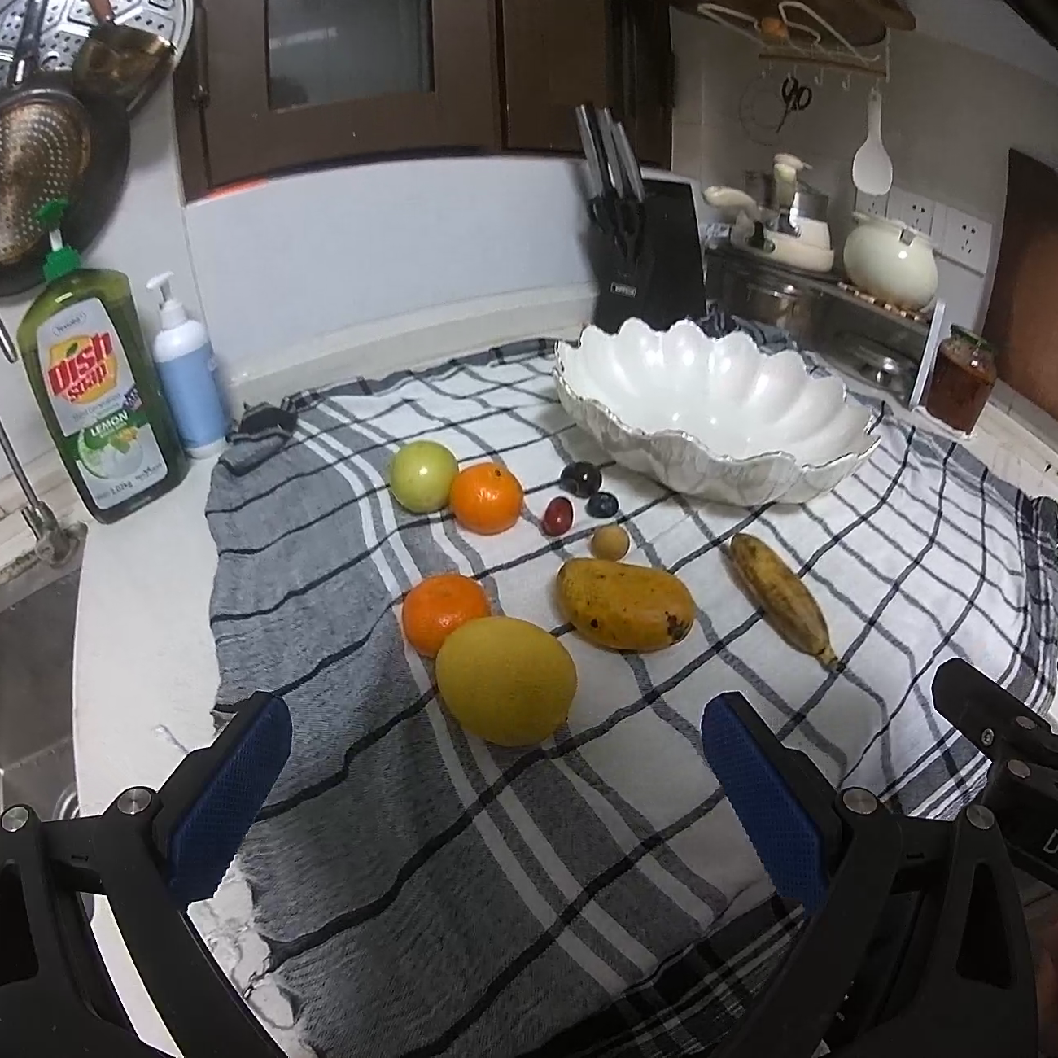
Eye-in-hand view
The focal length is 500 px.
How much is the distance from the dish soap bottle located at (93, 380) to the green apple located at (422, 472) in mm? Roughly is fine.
290 millimetres
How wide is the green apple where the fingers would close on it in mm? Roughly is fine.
44 millimetres
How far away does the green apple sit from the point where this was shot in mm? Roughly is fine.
323 millimetres
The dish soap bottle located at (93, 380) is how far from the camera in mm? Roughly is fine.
287 millimetres
